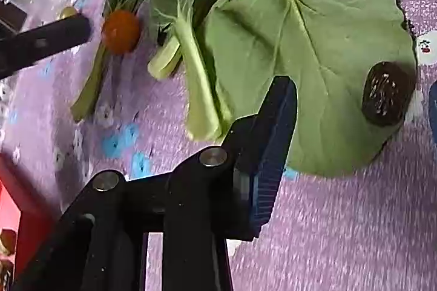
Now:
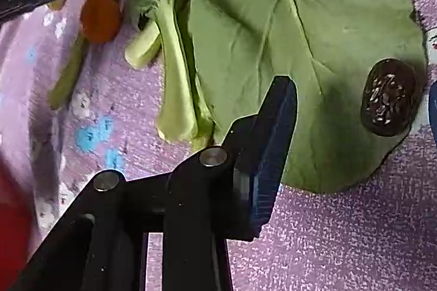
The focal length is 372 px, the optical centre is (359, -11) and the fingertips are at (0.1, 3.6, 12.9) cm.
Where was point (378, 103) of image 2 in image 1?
[376, 98]
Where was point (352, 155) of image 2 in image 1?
[356, 144]
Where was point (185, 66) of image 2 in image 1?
[206, 75]
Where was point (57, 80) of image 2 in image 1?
[78, 94]
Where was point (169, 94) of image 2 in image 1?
[193, 101]
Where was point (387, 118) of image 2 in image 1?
[384, 111]
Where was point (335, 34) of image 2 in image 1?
[338, 42]
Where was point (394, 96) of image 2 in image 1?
[389, 92]
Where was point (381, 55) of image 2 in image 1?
[378, 59]
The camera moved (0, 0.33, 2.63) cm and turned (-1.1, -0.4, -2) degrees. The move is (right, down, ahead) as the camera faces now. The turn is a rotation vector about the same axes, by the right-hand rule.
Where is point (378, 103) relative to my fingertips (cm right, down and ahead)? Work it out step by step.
In image 1: (376, 98)
Lens distortion: small
With the camera's turn undone = (376, 98) rotated by (1.1, 0.4, 2) degrees = (375, 91)
Parallax in y = 91 - 103 = -12 px
Pixels from centre = 91 - (-11) = 102 px
Depth = (focal length · move down - pixels from centre · move ahead) / parallax = (372 · 0.33 - 102 · 2.63) / (-12) = (122.76 - 268.26) / (-12) = -145.5 / (-12) = 12.1 cm
Right of the camera = (x - centre x) · depth / focal length = (378 - 359) · 12.1 / 372 = 0.6 cm
Down from the camera = (y - centre y) · depth / focal length = (103 - (-11)) · 12.1 / 372 = 3.7 cm
From the fingertips = (right, down, depth) - fingertips = (0.6, 3.7, 12.1) - (0.1, 3.6, 12.9) = (0.5, 0.1, -0.8) cm
Would the fingertips close on that exact spot? yes
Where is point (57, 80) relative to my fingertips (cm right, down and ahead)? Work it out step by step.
In image 1: (78, 94)
Lens distortion: too large to triangulate
Depth by eye ≈ 21.2 cm
Right of the camera ≈ -23.5 cm
Down from the camera ≈ 7.1 cm
From the fingertips = (right, down, depth) - fingertips = (-23.5, 7.1, 21.2) - (0.1, 3.6, 12.9) = (-23.6, 3.5, 8.3) cm
Would the fingertips close on that exact spot? no
